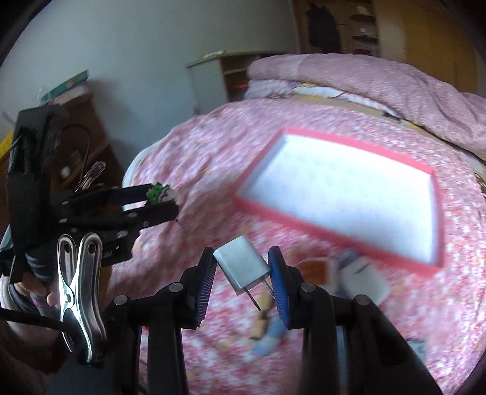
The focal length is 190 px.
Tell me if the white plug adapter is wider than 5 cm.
Nope.

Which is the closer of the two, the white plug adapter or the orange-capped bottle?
The white plug adapter.

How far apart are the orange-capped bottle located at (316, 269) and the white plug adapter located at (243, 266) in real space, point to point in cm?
7.8 cm.

